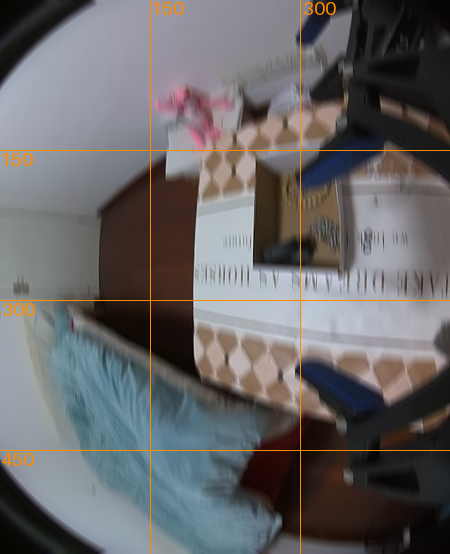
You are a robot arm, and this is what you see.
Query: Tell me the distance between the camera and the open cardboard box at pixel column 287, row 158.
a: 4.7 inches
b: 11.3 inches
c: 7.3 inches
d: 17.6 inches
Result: b
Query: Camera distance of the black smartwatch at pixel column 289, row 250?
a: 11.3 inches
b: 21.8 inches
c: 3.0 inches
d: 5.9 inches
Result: a
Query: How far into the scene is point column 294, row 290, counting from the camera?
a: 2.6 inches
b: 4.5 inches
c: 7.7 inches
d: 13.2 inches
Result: d
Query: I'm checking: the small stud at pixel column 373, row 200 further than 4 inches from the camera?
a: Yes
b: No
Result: a
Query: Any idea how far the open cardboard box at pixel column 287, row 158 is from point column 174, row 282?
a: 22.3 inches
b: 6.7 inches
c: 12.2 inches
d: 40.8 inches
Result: d
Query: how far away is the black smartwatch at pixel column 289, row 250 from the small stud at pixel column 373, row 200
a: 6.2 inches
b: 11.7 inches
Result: a
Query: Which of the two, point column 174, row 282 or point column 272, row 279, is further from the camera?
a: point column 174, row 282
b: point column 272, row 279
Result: a
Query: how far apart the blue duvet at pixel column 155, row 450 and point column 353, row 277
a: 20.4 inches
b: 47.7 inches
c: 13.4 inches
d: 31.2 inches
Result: a
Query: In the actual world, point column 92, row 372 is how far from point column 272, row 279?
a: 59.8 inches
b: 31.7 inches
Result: b
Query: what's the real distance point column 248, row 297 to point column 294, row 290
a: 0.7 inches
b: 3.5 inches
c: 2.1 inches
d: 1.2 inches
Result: b
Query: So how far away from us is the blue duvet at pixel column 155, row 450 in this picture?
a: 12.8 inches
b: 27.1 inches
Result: a
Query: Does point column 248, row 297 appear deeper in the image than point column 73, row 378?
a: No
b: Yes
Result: a
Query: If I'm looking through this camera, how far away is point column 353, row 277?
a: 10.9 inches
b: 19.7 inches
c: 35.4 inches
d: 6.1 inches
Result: a
